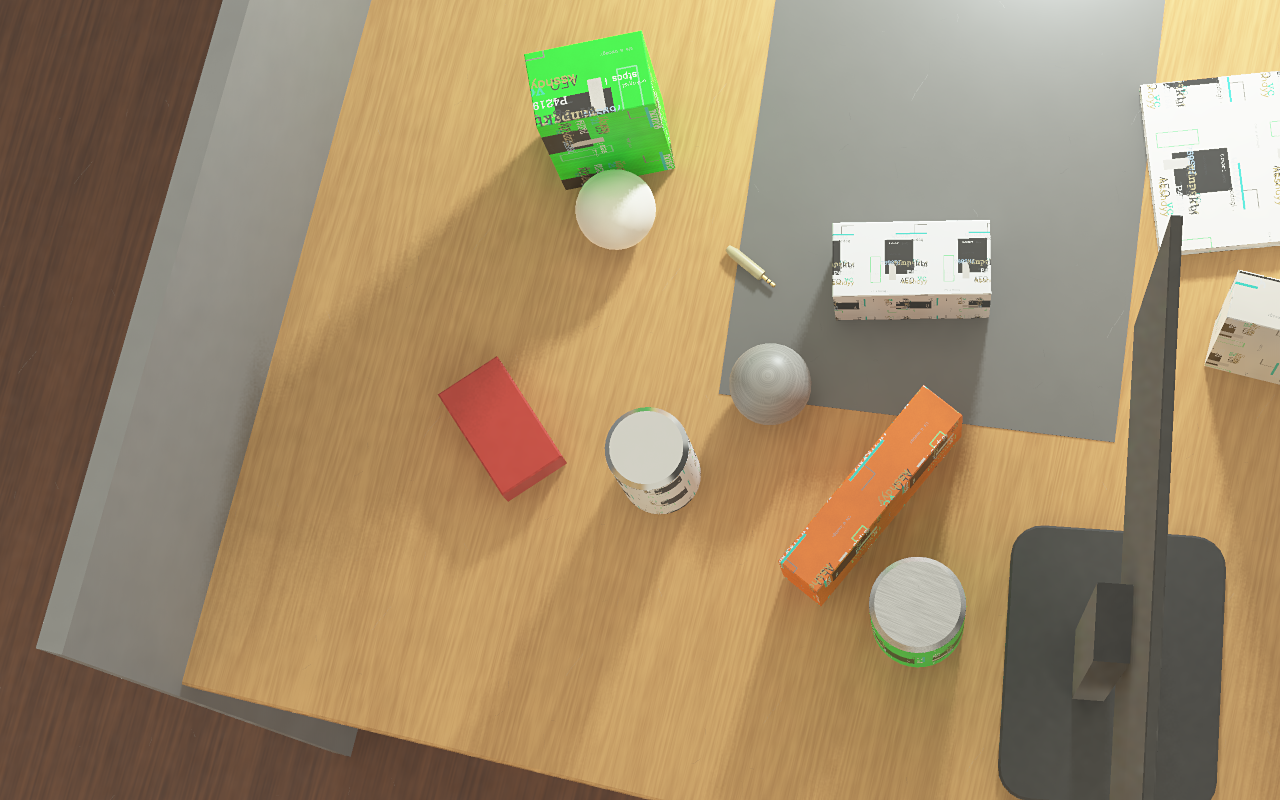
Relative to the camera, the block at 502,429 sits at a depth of 215 cm.
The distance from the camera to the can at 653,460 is 204 cm.
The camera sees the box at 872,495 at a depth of 205 cm.
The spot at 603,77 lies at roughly 205 cm from the camera.
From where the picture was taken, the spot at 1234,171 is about 214 cm away.
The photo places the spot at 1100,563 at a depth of 209 cm.
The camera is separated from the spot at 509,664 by 214 cm.
